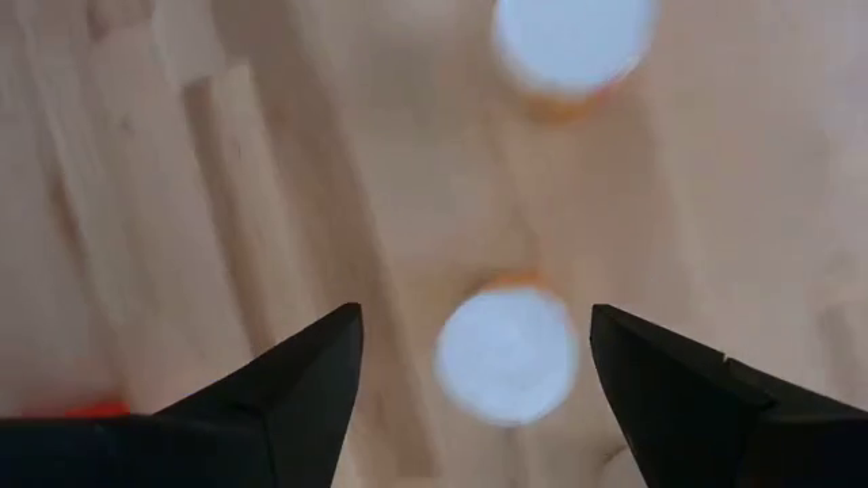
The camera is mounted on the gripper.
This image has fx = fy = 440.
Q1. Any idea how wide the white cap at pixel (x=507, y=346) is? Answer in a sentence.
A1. For the white cap at pixel (x=507, y=346), the width is 4.6 cm.

